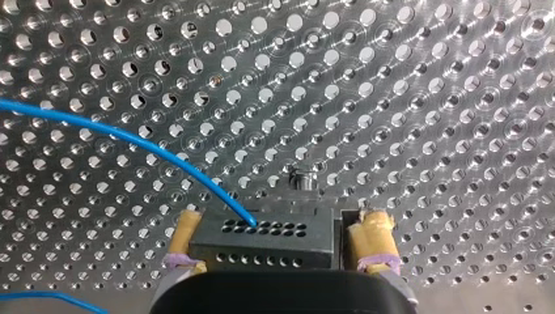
How far does the spot at pixel column 68, row 164 lie from the point of view of this shot? Answer in a sentence.
From the lens, the spot at pixel column 68, row 164 is about 26.9 centimeters away.
Find which of the spot at pixel column 8, row 257 and the spot at pixel column 278, row 152 lies farther from the camera. Answer in a sentence.
Between the spot at pixel column 278, row 152 and the spot at pixel column 8, row 257, the one that lies farther from the camera is the spot at pixel column 8, row 257.
Going by depth from the camera, is the spot at pixel column 170, row 68 the nearer one relative to the spot at pixel column 90, row 192? (yes/no)
yes
I want to know how far the spot at pixel column 308, row 79 is from the camera. Answer in a sentence.
The spot at pixel column 308, row 79 lies at roughly 23.4 centimeters from the camera.
From the camera, how far is the spot at pixel column 16, row 255? Answer in a sentence.
The range from the camera to the spot at pixel column 16, row 255 is 30.8 centimeters.
Please give distance of the spot at pixel column 278, row 152 from the spot at pixel column 16, row 255. Answer in a sentence.
In the real scene, the spot at pixel column 278, row 152 and the spot at pixel column 16, row 255 are separated by 22.5 centimeters, point to point.
